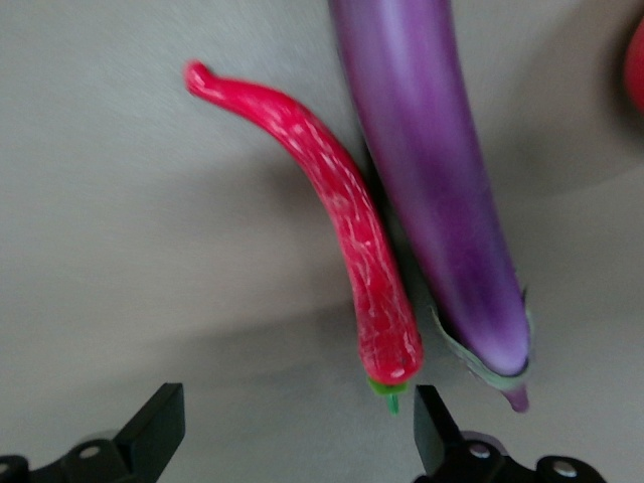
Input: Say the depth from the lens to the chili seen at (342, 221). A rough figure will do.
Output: 16 cm
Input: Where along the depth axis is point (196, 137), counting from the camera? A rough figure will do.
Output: 16 cm
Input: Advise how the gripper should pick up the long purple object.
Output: Grip across its narrow width.
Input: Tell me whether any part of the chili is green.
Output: Yes, its stem end.
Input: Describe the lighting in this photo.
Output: The lighting is soft and somewhat dim, with diffuse shadows on the pale surface.
